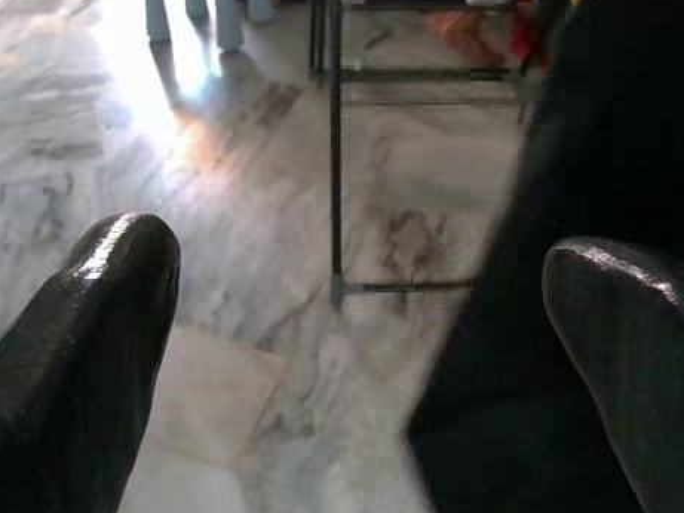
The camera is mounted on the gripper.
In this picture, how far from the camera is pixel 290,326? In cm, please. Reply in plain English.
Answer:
Relative to the camera, pixel 290,326 sits at a depth of 104.2 cm.
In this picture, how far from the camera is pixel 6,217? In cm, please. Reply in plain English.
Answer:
Relative to the camera, pixel 6,217 sits at a depth of 122.3 cm.
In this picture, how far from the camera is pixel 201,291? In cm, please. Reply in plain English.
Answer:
Relative to the camera, pixel 201,291 sits at a depth of 109.6 cm.
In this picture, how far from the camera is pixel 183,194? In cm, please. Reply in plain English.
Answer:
Relative to the camera, pixel 183,194 sits at a depth of 129.1 cm.
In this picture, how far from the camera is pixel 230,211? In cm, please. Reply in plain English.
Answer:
Relative to the camera, pixel 230,211 sits at a depth of 125.8 cm.
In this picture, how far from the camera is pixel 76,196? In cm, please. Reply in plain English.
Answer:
Relative to the camera, pixel 76,196 sits at a depth of 127.7 cm.
